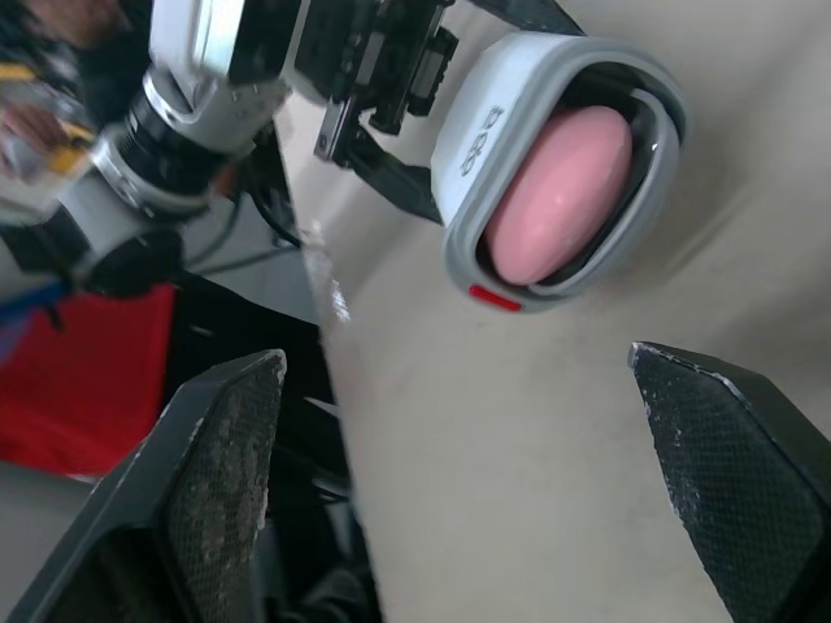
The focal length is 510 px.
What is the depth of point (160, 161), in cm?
28.0
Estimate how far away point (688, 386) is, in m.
0.081
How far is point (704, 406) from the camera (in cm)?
7.7
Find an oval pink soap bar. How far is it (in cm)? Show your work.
Pixel: (560, 196)
Opposite edges: (510, 282), (613, 110)
Size in pixels = √((613 - 510)² + (282 - 110)²) = 200 px
Actual size ≈ 4.8 cm
Distance = focal length · actual size / size in pixels = 510 · 4.8 / 200 = 12.2 cm
